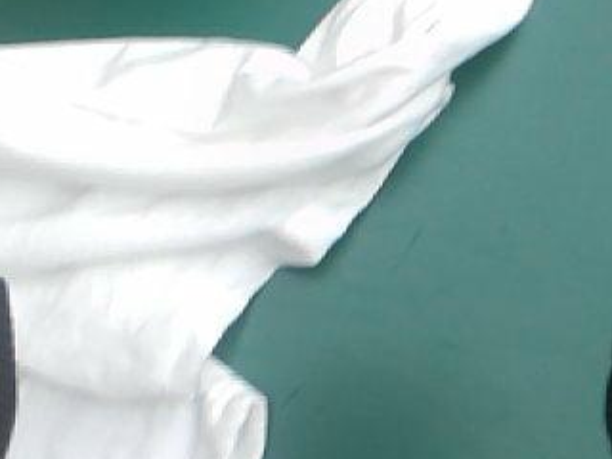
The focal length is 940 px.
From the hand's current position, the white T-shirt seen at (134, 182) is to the left.
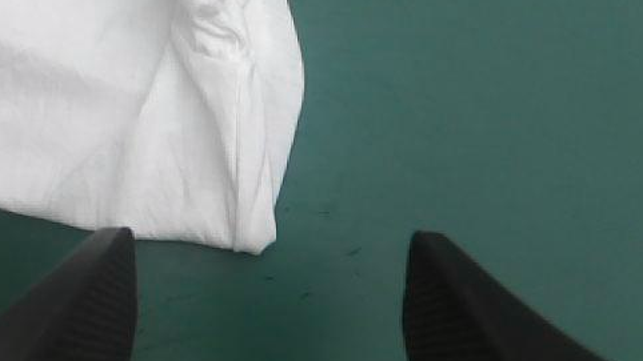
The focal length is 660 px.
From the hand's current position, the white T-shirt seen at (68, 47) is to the left.
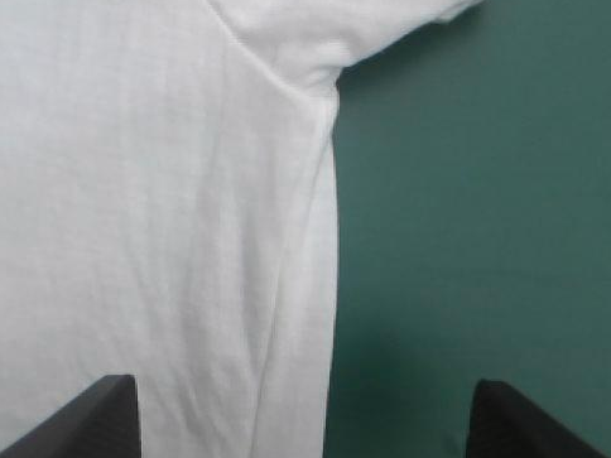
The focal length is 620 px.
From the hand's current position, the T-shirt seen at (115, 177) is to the left.
